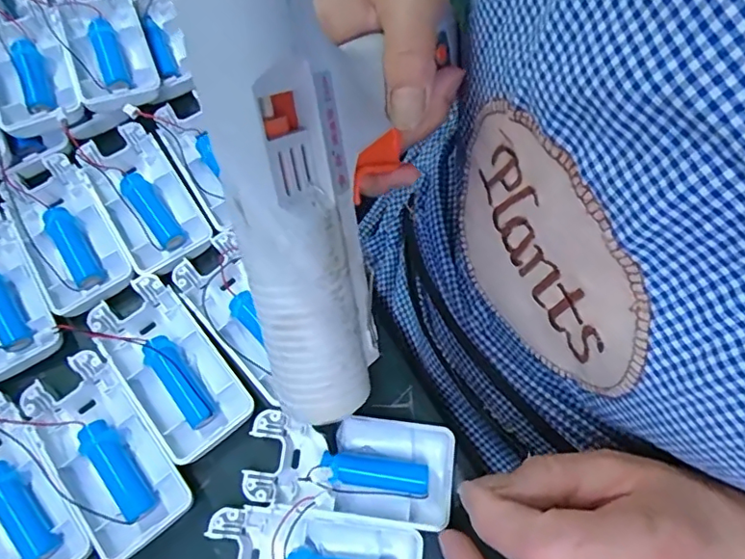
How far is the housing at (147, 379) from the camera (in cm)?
27.1
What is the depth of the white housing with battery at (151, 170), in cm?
30.4
